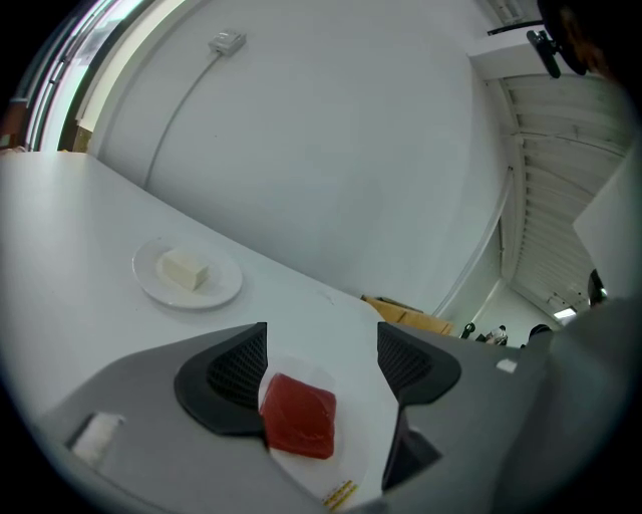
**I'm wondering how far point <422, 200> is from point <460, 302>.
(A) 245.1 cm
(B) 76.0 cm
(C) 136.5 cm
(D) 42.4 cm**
(C) 136.5 cm

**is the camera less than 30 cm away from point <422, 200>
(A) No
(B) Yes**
(A) No

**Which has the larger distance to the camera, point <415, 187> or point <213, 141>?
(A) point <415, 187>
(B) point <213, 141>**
(A) point <415, 187>

